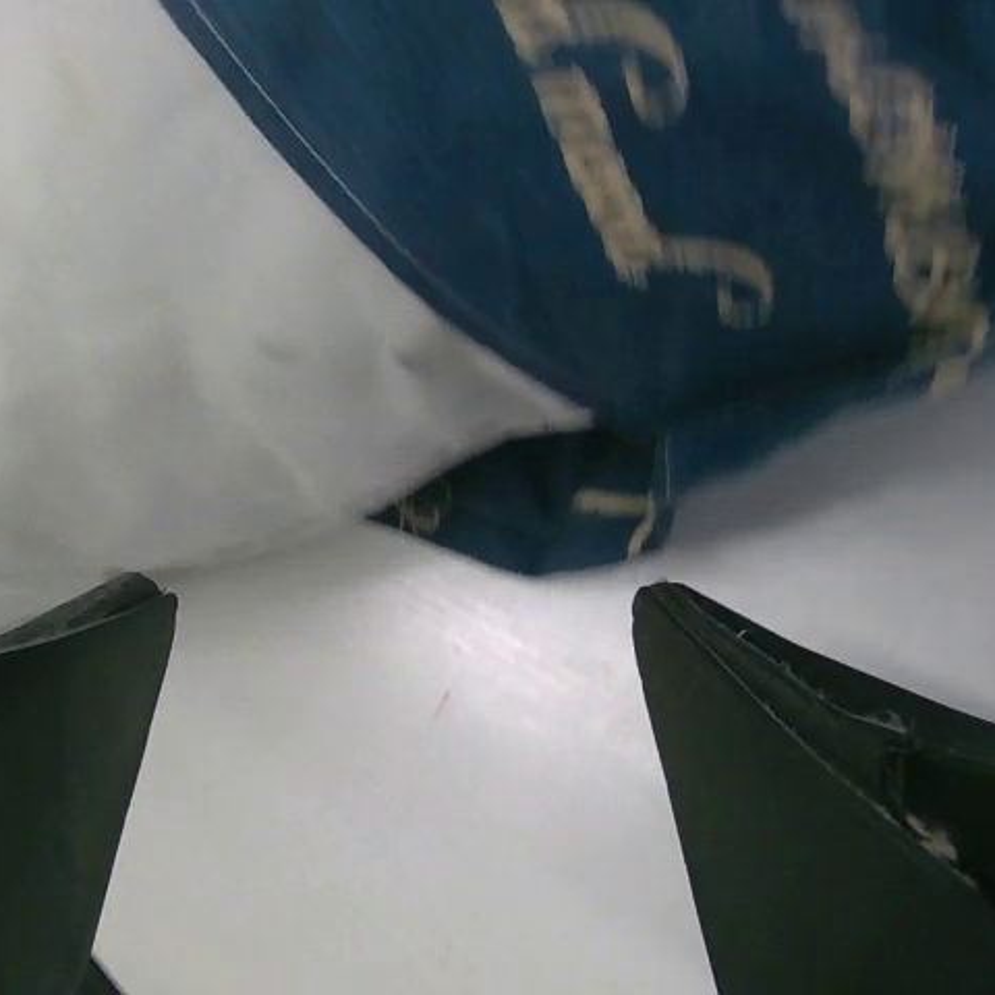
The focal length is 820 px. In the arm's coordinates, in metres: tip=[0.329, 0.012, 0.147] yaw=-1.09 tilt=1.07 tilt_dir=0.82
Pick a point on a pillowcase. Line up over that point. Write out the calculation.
Pillowcase: at (689, 187)
Where the gripper would land: (627, 588)
Offset right in the picture ≈ 0.049 m
Offset up in the picture ≈ 0.077 m
Picture right, in the arm's axes = (cos(yaw), sin(yaw)) = (cos(-1.09), sin(-1.09)) = (0.462, -0.887)
Picture up, in the arm's axes = (-sin(yaw), cos(yaw)) = (0.887, 0.462)
Move = offset right * picture right + offset up * picture up = 0.049 * (0.462, -0.887) + 0.077 * (0.887, 0.462) = (0.091, -0.008) m
New position = tip + move = (0.329, 0.012) + (0.091, -0.008) = (0.420, 0.004) m
Distance to move = sqrt(0.091^2 + (-0.008)^2) = 0.091 m
Lined up before the move (within 0.02 m)? 0.091 >= 0.02, so no
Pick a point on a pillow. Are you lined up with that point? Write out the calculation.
Pillow: at (5, 311)
Where the gripper would land: (627, 588)
Offset right in the picture ≈ -0.102 m
Offset up in the picture ≈ 0.067 m
Picture right, in the arm's axes = (cos(yaw), sin(yaw)) = (cos(-1.09), sin(-1.09)) = (0.462, -0.887)
Picture up, in the arm's axes = (-sin(yaw), cos(yaw)) = (0.887, 0.462)
Move = offset right * picture right + offset up * picture up = -0.102 * (0.462, -0.887) + 0.067 * (0.887, 0.462) = (0.012, 0.121) m
New position = tip + move = (0.329, 0.012) + (0.012, 0.121) = (0.341, 0.133) m
Distance to move = sqrt(0.012^2 + 0.121^2) = 0.122 m
Lined up (within 0.02 m)? 0.122 >= 0.02, so no
